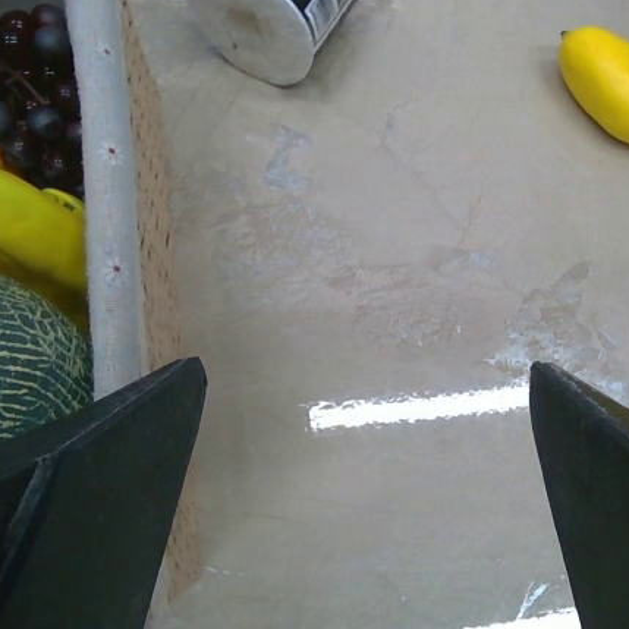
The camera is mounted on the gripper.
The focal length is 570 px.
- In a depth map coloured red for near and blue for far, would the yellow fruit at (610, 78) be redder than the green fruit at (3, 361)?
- no
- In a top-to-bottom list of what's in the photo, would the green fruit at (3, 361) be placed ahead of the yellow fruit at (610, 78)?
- no
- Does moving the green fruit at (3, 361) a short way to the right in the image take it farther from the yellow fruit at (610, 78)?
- no
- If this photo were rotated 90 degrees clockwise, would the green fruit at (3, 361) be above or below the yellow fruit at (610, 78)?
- above
